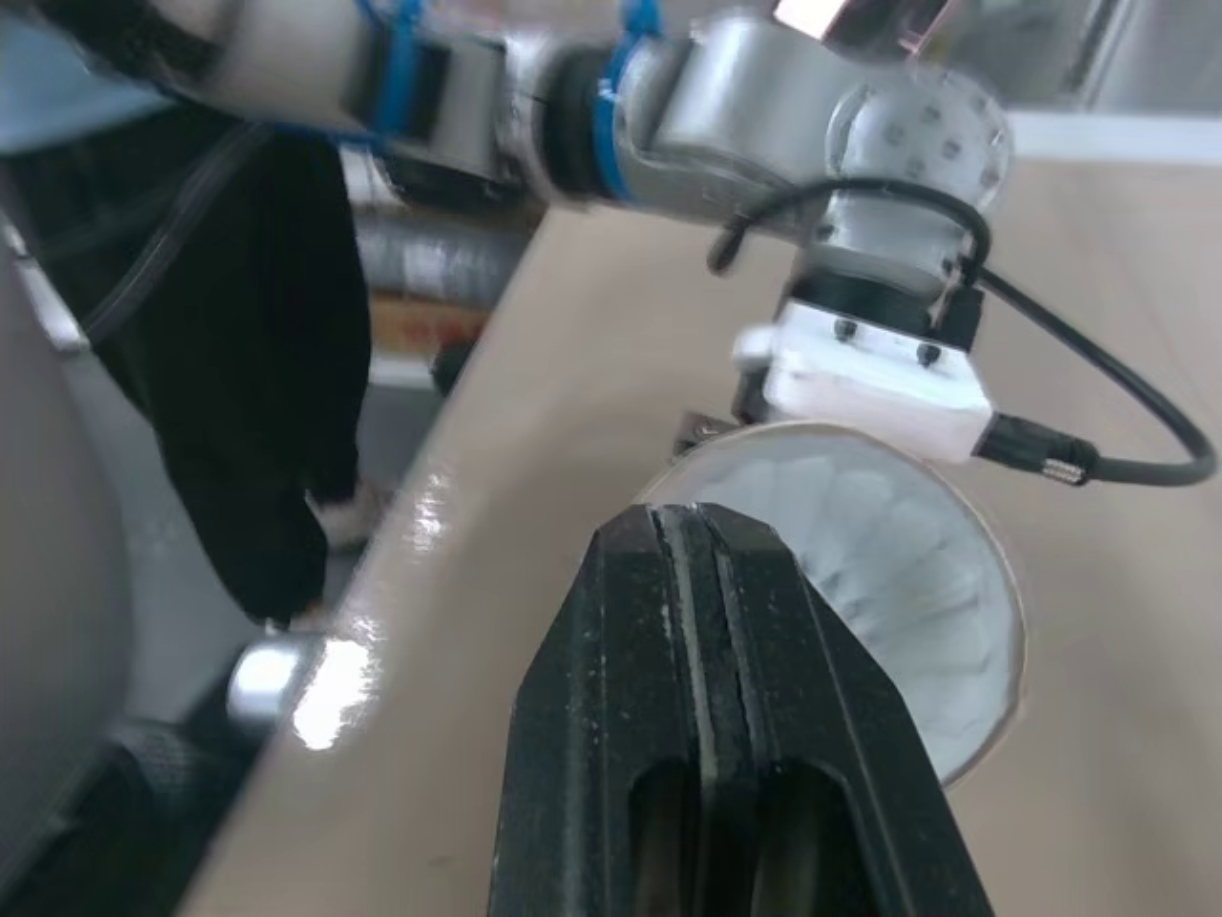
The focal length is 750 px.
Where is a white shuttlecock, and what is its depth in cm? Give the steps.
Location: (881, 533)
Endpoints: (736, 433), (1015, 700)
Apparent size = sqrt((1015 - 736)^2 + (700 - 433)^2) = 386 px
True size ≈ 6.7 cm
Depth = focal length * true size / apparent size = 750 * 6.7 / 386 = 13.0 cm
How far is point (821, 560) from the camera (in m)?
0.150
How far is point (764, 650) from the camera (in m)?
0.064
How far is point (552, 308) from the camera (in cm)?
44.3
